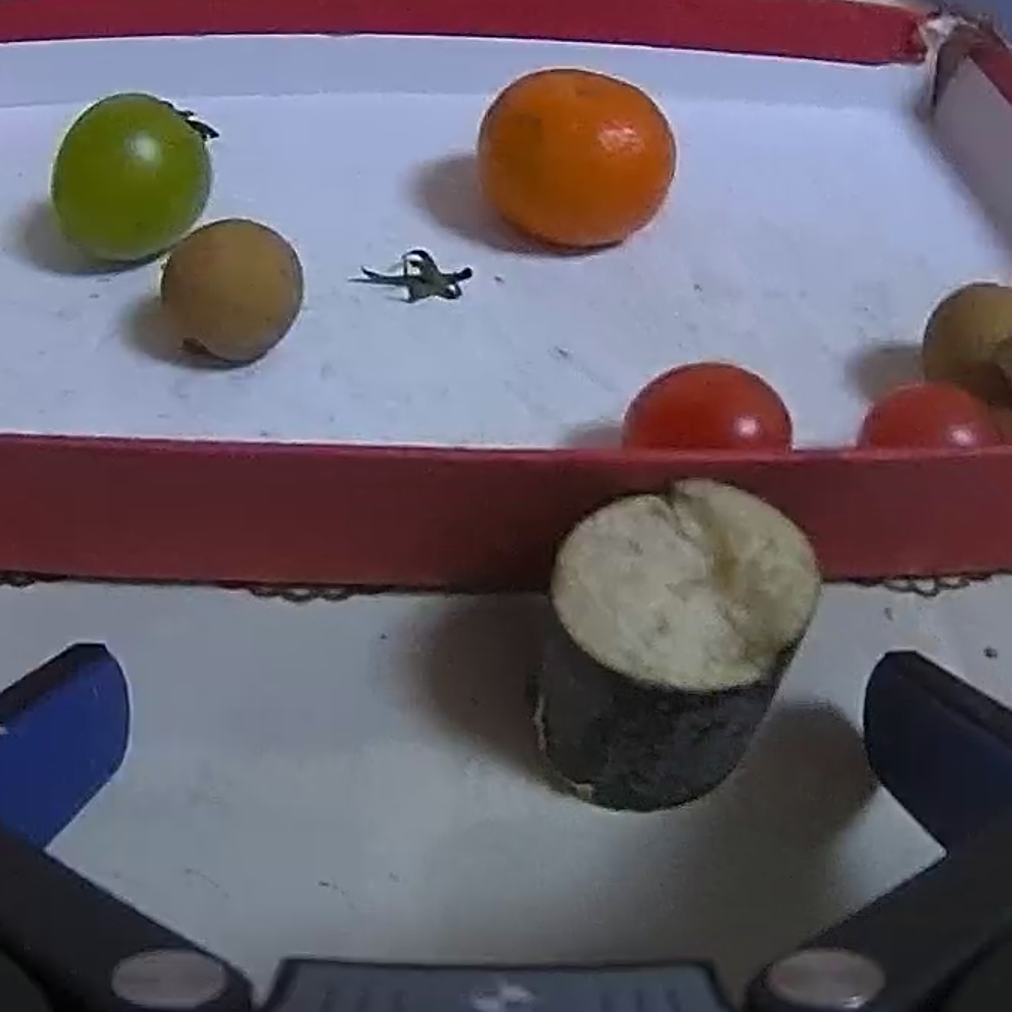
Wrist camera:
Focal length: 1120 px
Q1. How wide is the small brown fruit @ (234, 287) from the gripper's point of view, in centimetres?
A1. 2.6 centimetres

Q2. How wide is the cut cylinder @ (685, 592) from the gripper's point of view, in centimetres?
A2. 3.1 centimetres

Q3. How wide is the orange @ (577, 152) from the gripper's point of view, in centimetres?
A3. 4.3 centimetres

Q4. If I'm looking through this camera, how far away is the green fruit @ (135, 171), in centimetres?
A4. 22.0 centimetres

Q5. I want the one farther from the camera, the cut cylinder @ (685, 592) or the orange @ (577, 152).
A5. the orange

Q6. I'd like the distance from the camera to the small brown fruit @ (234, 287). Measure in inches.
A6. 7.9 inches

